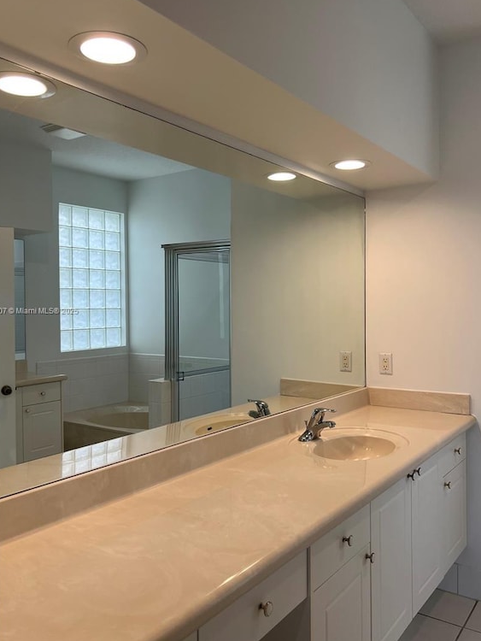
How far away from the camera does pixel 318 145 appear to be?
2.11 metres

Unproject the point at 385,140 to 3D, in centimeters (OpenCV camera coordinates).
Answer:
(56, -69, 216)

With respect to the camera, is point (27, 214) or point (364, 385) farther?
point (364, 385)

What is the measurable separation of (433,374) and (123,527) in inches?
75.0

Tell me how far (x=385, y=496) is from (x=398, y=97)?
1550 millimetres

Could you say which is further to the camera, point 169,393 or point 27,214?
point 169,393

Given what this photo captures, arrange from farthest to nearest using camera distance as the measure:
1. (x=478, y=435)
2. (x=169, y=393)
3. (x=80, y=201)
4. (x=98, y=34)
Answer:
(x=478, y=435), (x=169, y=393), (x=80, y=201), (x=98, y=34)

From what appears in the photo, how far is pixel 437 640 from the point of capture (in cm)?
237

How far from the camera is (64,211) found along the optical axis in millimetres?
1480

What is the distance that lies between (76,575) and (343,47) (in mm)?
1695

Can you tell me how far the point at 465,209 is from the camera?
2694 millimetres

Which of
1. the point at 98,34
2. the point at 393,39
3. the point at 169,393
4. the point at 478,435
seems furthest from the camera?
the point at 478,435

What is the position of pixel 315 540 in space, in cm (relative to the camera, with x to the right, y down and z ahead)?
(18, 54, 138)

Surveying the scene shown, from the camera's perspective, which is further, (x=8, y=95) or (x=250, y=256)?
(x=250, y=256)

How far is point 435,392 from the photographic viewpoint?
279 centimetres

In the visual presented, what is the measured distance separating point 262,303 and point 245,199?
493 millimetres

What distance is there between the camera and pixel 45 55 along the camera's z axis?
129 cm

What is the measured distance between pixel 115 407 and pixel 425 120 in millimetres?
1917

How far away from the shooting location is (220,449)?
6.48 feet

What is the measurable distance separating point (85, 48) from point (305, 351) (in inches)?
70.6

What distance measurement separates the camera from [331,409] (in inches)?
98.7

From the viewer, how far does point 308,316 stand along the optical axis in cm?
275

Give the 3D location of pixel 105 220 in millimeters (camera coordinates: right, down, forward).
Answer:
(-390, -288, 1624)
